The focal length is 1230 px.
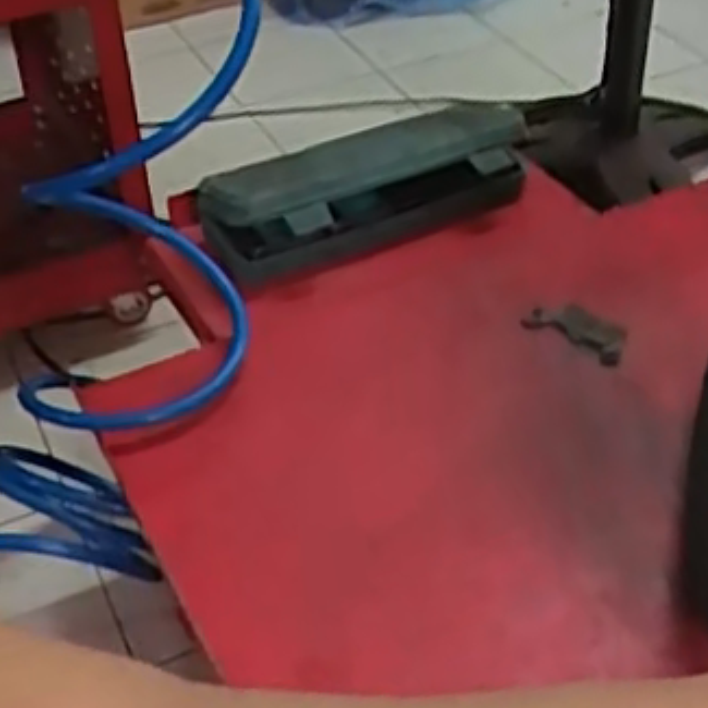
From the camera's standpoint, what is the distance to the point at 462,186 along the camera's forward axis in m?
1.047

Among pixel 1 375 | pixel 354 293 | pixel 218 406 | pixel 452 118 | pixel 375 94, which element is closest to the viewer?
pixel 218 406

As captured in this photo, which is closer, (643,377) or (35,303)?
(643,377)

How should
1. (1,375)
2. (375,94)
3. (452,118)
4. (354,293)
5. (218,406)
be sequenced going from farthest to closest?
(375,94) > (1,375) > (452,118) > (354,293) > (218,406)

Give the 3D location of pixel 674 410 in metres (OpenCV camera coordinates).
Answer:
(0.229, 0.041, 0.881)

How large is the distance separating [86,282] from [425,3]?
2.856 ft

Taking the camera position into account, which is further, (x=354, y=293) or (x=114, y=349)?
(x=114, y=349)

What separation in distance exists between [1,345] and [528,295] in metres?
0.517

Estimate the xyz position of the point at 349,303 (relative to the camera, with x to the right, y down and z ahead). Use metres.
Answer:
(-0.004, -0.039, 0.948)

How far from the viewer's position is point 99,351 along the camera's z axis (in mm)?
1245

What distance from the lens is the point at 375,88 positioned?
165.2 centimetres

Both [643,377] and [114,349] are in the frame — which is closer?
[643,377]

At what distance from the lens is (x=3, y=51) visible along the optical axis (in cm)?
156.7

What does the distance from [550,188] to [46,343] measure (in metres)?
0.520

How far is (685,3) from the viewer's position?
67.94 inches

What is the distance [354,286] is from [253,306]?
8.3cm

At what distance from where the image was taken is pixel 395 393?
2.937 feet

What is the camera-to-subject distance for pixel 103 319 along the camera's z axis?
1.239 m

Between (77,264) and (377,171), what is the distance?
0.314 metres

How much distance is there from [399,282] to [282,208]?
112mm

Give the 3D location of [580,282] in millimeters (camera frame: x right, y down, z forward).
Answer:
(177, -56, 967)

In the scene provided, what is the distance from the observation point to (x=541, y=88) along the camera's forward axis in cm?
167.9

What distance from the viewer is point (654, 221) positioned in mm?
1034
